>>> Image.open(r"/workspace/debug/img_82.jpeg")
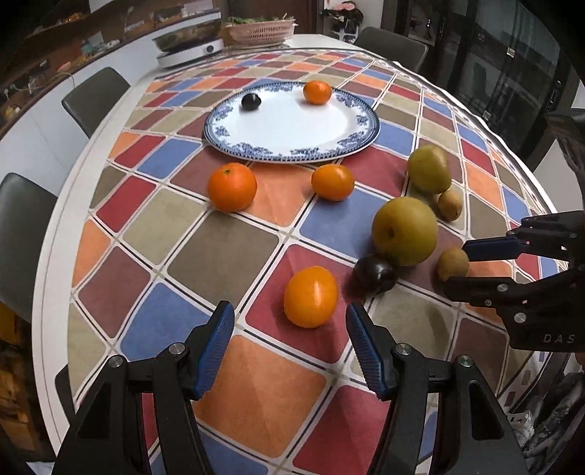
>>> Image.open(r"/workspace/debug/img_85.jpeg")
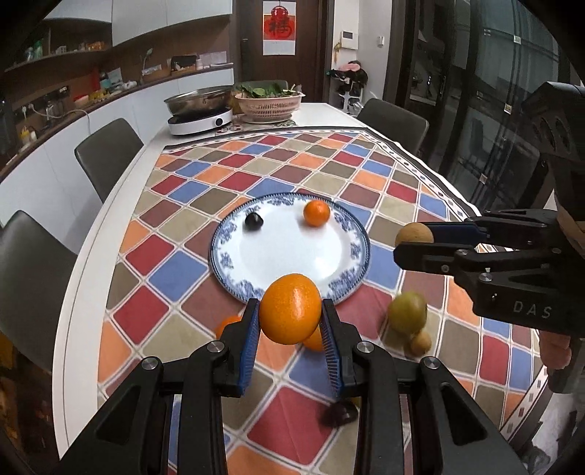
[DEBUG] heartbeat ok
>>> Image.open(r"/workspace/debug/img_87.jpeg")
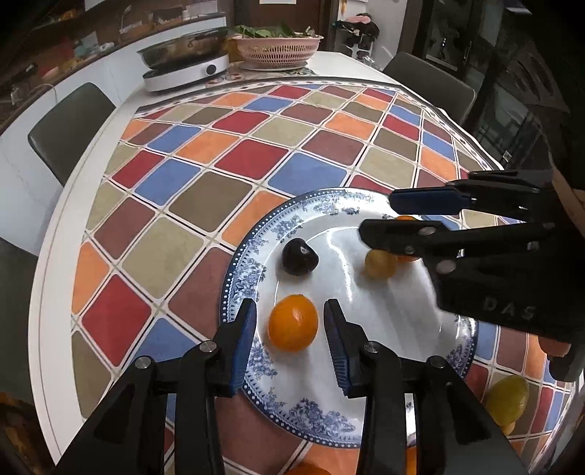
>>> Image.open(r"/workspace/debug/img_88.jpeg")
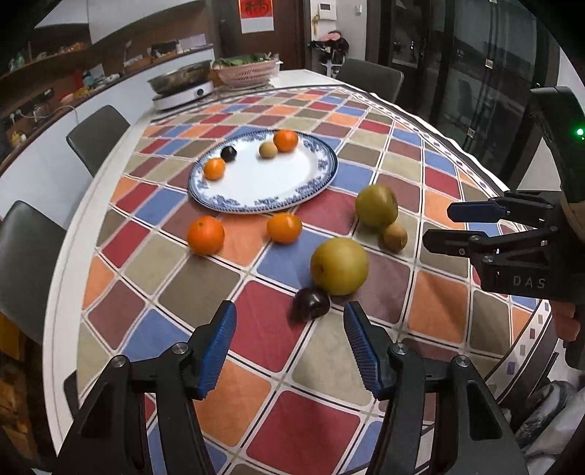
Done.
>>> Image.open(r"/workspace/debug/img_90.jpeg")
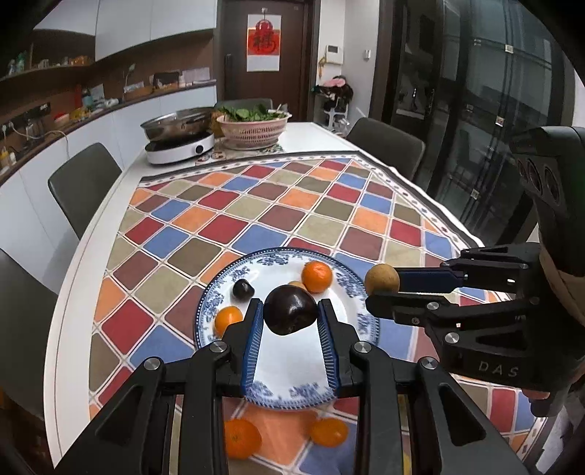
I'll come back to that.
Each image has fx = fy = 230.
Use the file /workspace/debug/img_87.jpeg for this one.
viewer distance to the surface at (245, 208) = 20.8 centimeters
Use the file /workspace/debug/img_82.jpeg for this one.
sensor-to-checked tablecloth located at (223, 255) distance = 16.2 centimeters
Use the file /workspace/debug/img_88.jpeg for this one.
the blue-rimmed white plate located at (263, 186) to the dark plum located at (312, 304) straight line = 17.8 centimeters
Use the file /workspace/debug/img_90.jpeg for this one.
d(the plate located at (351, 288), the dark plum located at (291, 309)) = 18.7 centimeters
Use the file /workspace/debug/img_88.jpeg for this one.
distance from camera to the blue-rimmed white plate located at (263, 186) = 28.5 centimeters
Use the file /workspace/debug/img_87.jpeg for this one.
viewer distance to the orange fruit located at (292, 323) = 12.2 centimeters
